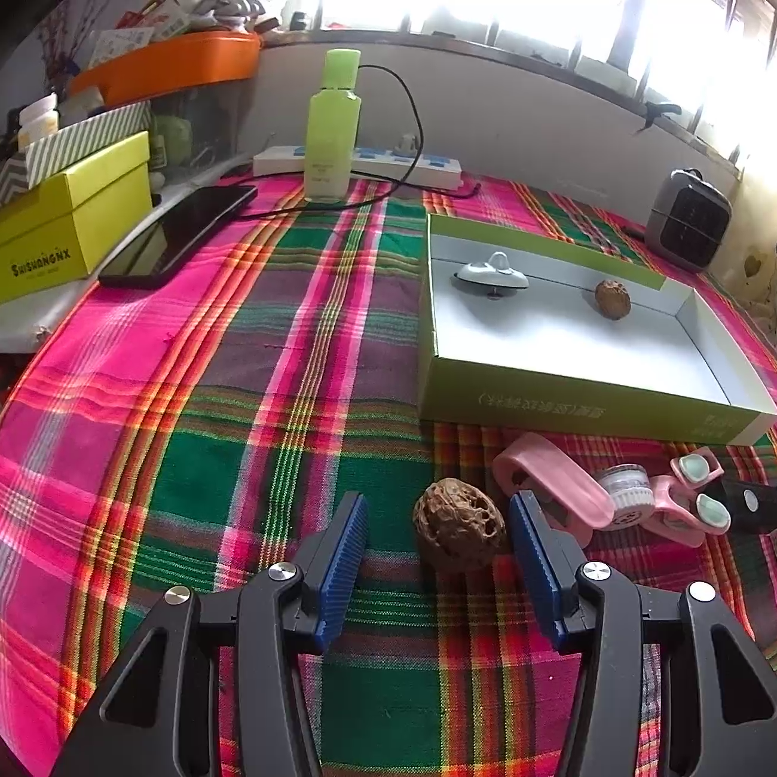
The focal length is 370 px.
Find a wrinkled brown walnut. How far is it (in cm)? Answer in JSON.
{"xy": [459, 526], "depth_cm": 10.4}
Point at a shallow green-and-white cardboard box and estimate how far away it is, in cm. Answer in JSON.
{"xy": [588, 413], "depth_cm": 15.3}
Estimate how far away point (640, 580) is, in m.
0.124
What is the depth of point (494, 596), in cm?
11.4
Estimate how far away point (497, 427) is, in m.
0.160
